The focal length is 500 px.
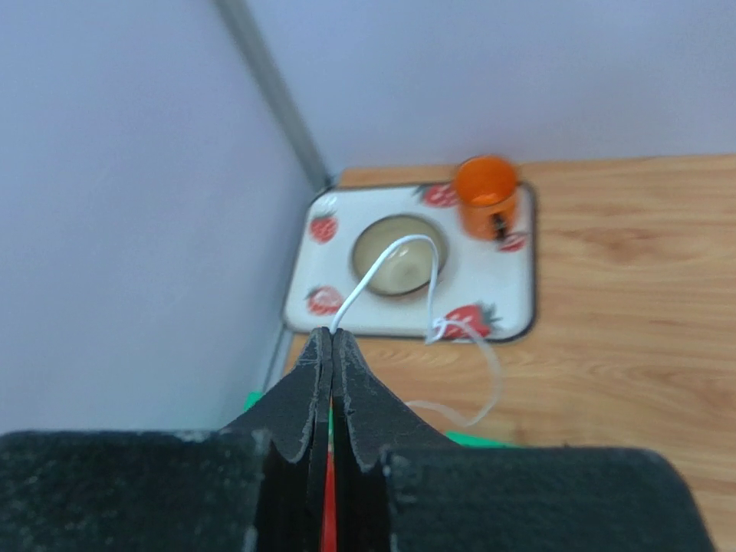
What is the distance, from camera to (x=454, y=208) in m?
0.763

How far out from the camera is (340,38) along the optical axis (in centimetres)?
65.5

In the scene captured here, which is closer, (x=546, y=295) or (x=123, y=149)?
(x=123, y=149)

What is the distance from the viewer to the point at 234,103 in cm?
65.7

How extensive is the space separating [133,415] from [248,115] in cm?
42.3

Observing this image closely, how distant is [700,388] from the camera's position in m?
0.558

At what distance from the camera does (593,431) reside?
562 mm

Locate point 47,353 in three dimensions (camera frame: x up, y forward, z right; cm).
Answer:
(-6.7, 41.5, -28.1)

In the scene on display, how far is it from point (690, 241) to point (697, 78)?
0.195 m

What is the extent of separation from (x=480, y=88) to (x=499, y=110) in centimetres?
4.6

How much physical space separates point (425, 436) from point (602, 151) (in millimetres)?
762

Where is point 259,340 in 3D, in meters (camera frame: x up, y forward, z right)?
(-0.099, 0.754, -0.168)

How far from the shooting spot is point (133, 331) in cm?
51.0

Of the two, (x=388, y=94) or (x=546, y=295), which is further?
(x=388, y=94)

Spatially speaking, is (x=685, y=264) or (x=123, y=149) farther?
(x=685, y=264)

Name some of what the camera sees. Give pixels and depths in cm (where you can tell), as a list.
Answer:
- strawberry-print tray (526, 276): 67.0 cm
- white cable (375, 267)

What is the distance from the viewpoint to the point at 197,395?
24.27 inches

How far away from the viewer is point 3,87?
36.8 centimetres
